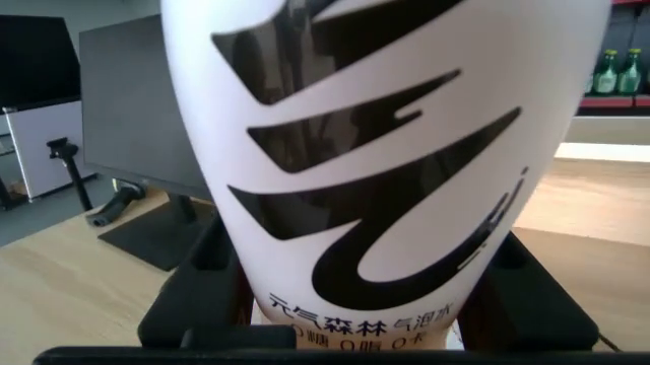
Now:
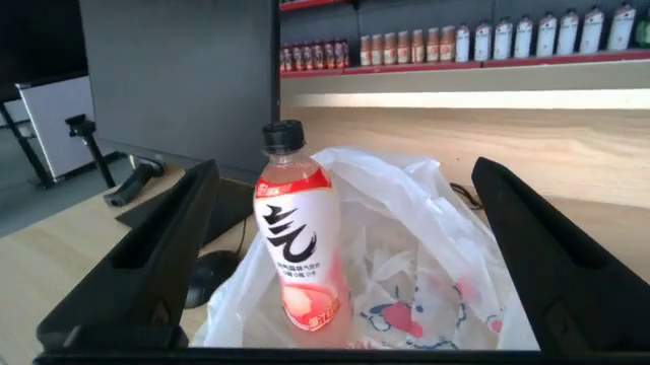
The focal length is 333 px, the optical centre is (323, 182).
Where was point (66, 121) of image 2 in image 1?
[48, 143]
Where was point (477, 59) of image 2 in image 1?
hidden
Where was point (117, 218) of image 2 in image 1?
[100, 237]
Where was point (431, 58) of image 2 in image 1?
hidden
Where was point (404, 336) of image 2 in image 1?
hidden
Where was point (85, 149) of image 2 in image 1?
[65, 171]
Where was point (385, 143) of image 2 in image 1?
hidden
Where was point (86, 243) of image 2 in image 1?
[70, 259]
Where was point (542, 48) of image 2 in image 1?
hidden
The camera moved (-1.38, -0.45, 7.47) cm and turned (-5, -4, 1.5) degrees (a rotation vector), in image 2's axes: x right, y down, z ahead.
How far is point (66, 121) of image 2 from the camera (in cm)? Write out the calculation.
Match in image 1: (48, 143)
Lens distortion: small
Without the rotation = (48, 143) rotated by (5, 4, -1.5) degrees = (81, 123)
Shift in x = 81 − 66 = 15 px
Pixels from centre = 81 − 323 = -242 px
Depth = (focal length × move right − pixels from centre × move ahead) ÷ shift = (333 × (-1.38) − (-242) × 7.47) ÷ 15 = (-459.54 − (-1807.74)) ÷ 15 = 1348.2 ÷ 15 = 89.9 cm
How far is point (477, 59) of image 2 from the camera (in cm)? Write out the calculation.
Match in image 1: hidden, so can't triangulate
Depth ≈ 159.6 cm
